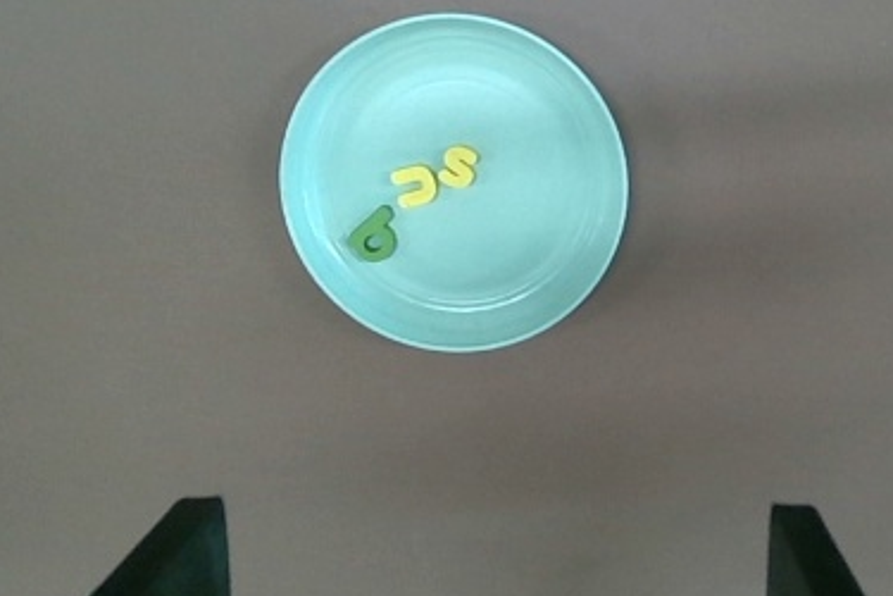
From where the picture was taken, the blue plate at x=453, y=158 is about 54.2 centimeters away.
Edge to edge, the blue plate at x=453, y=158 spans 19.9 centimeters.
